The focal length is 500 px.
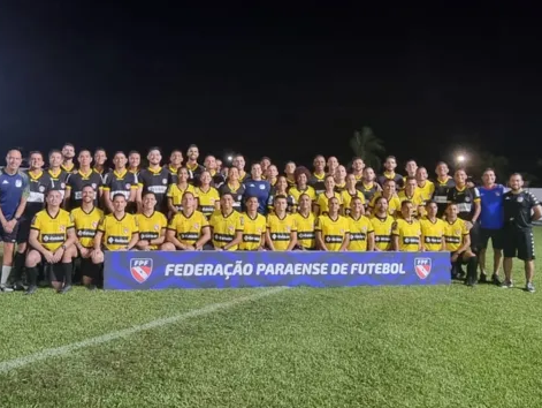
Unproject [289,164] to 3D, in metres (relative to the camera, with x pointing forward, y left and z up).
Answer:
(9.11, -0.32, 0.72)

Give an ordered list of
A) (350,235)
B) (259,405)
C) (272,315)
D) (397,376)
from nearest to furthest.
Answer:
(259,405) < (397,376) < (272,315) < (350,235)

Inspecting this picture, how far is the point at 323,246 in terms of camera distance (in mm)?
7961

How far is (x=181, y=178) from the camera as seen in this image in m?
7.91

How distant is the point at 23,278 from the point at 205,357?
432 centimetres

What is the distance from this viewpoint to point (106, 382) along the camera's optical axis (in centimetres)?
361

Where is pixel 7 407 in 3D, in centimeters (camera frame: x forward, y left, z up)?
(314, 170, -131)

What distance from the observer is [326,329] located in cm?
522

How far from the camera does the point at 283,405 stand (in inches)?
134

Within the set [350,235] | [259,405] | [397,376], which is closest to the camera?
[259,405]

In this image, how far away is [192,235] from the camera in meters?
7.40

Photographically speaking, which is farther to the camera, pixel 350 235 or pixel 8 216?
pixel 350 235

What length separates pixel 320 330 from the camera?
204 inches

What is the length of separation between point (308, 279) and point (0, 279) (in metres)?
4.52

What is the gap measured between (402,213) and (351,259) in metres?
1.60

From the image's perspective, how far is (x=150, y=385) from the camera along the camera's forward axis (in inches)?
141

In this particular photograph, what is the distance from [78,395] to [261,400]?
125 centimetres

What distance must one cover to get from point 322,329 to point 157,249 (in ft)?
9.75

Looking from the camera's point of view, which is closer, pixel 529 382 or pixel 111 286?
pixel 529 382

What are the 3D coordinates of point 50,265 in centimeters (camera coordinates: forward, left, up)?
(663, 302, -85)

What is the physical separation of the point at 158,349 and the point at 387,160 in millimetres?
6745

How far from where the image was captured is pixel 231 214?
7577 mm

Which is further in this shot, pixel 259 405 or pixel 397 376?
pixel 397 376
